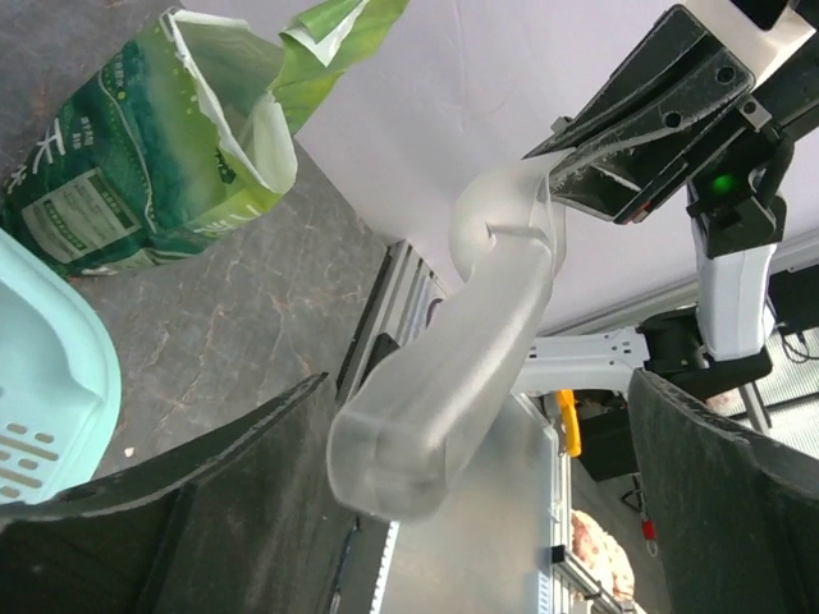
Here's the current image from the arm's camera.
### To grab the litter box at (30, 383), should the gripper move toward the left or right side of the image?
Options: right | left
left

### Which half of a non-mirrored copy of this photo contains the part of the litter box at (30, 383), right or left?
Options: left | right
left

